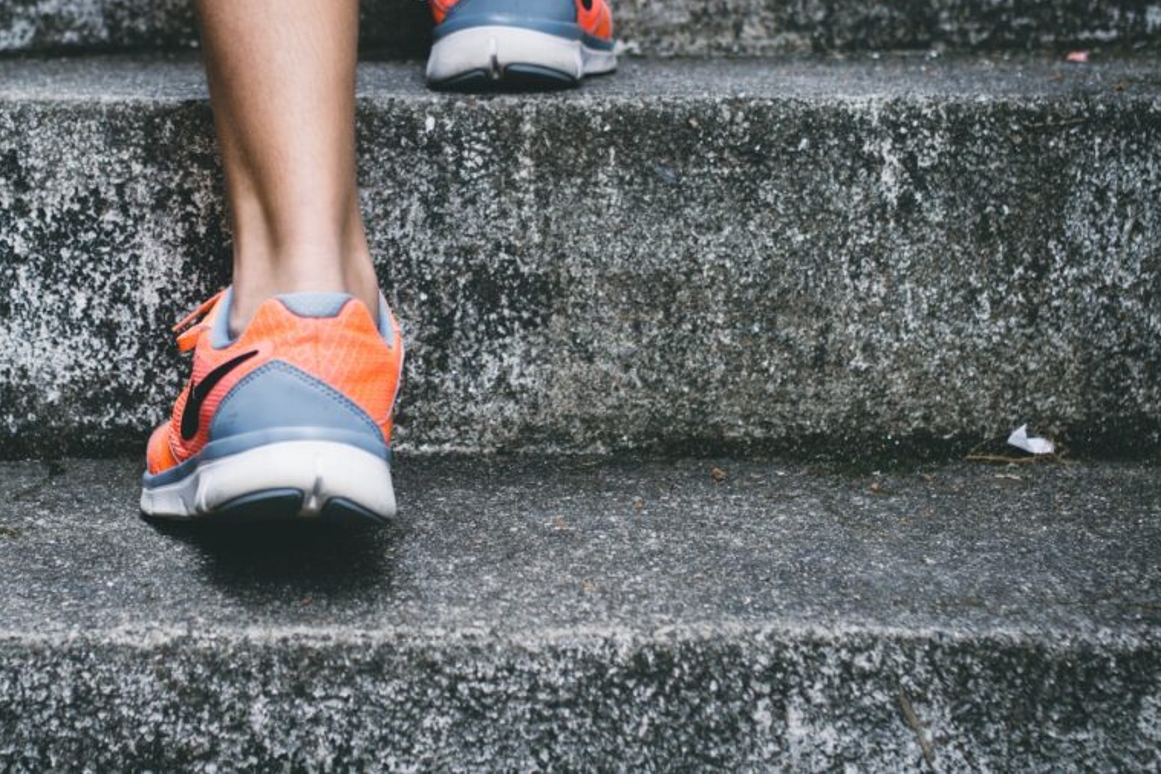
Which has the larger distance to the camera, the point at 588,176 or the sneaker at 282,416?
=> Out of the point at 588,176 and the sneaker at 282,416, the one further from the camera is the point at 588,176.
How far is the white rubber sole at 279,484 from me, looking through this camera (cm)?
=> The range from the camera to the white rubber sole at 279,484 is 58.8 centimeters.
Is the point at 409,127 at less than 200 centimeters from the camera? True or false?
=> True
